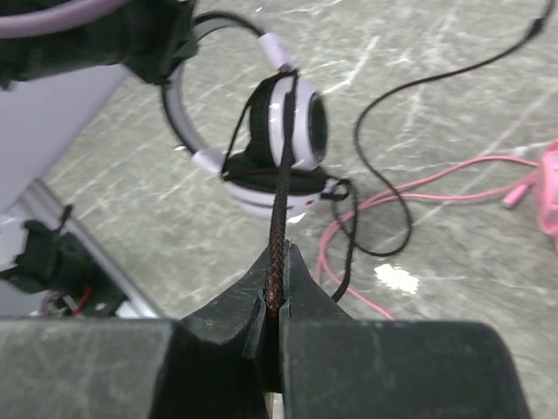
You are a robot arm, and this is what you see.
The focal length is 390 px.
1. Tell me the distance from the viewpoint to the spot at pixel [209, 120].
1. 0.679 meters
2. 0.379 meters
1. 0.679 meters
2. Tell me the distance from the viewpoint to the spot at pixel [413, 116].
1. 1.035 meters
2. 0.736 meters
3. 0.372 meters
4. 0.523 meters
4. 0.523 meters
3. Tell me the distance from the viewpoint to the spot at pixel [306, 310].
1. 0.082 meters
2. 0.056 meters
1. 0.082 meters
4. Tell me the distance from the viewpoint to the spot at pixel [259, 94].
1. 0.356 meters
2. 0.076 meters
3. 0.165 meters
1. 0.356 meters
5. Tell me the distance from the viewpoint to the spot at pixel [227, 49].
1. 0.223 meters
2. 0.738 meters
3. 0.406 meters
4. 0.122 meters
2. 0.738 meters
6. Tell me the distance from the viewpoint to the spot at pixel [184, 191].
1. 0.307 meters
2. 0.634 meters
2. 0.634 meters
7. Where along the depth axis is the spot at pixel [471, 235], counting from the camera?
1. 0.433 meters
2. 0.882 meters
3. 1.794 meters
1. 0.433 meters
